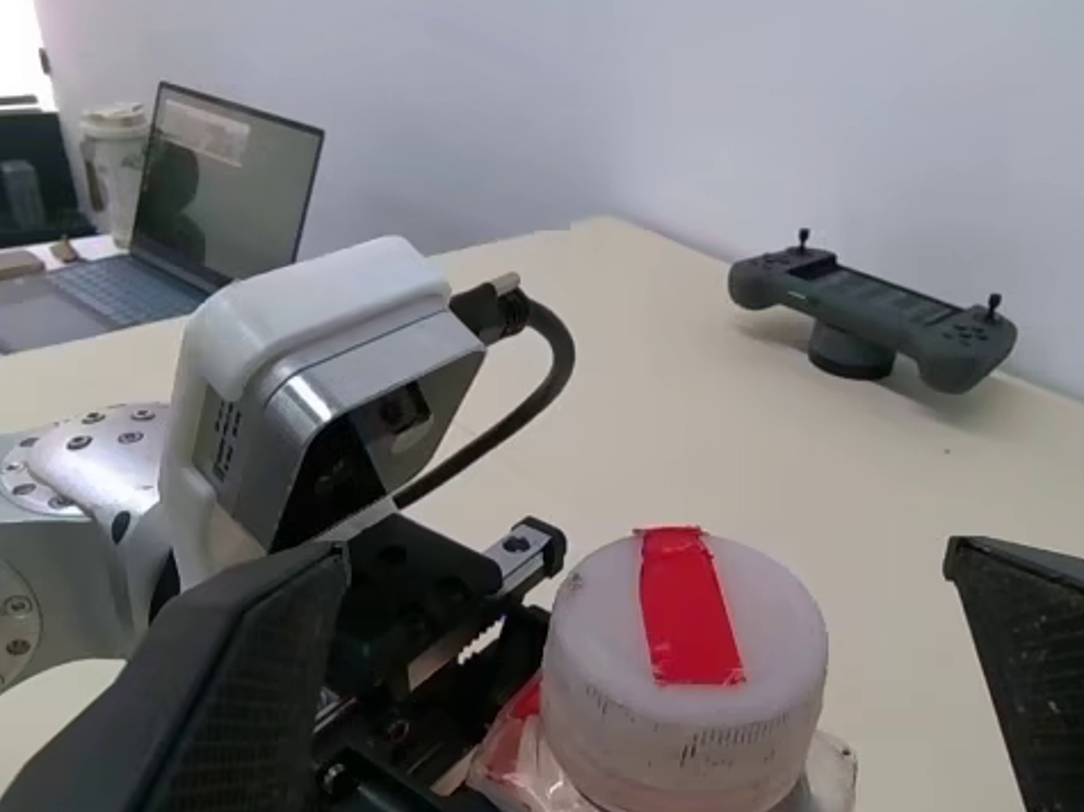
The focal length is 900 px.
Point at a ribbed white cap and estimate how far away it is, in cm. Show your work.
Location: (685, 680)
Edges: (544, 667), (823, 700)
Size in the image = √((823 − 544)² + (700 − 667)²) = 281 px
Actual size ≈ 3.8 cm
Distance = focal length × actual size ÷ size in the image = 900 × 3.8 ÷ 281 = 12.2 cm
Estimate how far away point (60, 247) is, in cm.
115.0
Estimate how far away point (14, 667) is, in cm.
22.3
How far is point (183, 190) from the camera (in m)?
1.087
